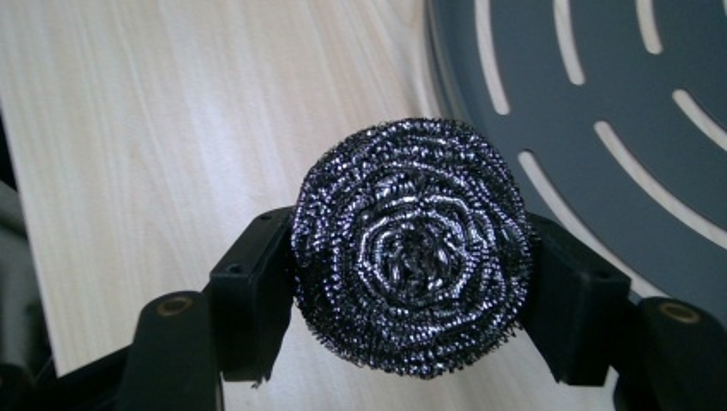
the round steel wool scourer at (x=412, y=237) grip opening: 4.6 centimetres
the round steel wool scourer at (x=412, y=237) observed depth: 6.6 centimetres
